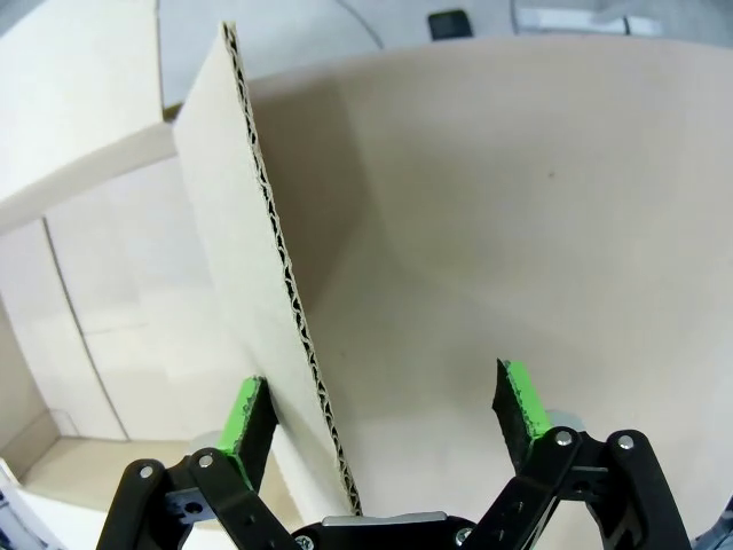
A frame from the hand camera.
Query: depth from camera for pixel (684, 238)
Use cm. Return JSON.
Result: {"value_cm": 25.2}
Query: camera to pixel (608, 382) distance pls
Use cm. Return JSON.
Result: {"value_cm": 29.6}
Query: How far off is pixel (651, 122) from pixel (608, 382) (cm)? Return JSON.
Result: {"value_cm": 20.6}
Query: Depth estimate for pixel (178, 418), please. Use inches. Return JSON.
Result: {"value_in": 13.6}
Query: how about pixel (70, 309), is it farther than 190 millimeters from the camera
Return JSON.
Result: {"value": true}
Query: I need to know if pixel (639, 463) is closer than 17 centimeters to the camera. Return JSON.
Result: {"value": true}
